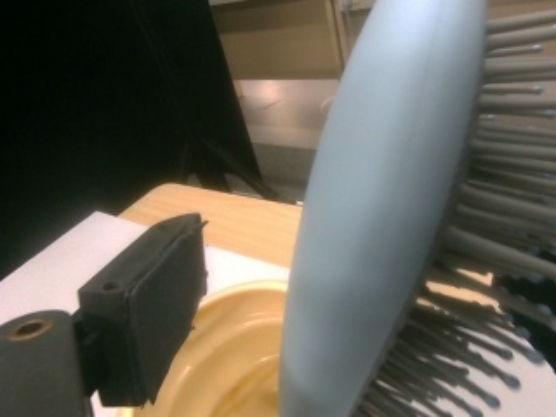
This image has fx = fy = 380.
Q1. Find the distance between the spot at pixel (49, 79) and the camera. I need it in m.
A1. 1.11

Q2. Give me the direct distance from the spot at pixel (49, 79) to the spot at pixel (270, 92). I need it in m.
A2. 1.61

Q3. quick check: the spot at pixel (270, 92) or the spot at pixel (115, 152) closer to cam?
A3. spot at pixel (115, 152)

